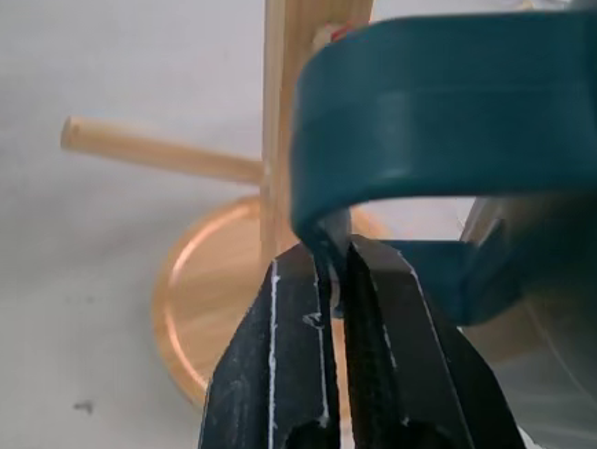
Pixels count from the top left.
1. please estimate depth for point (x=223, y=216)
Looks like 27.4 cm.
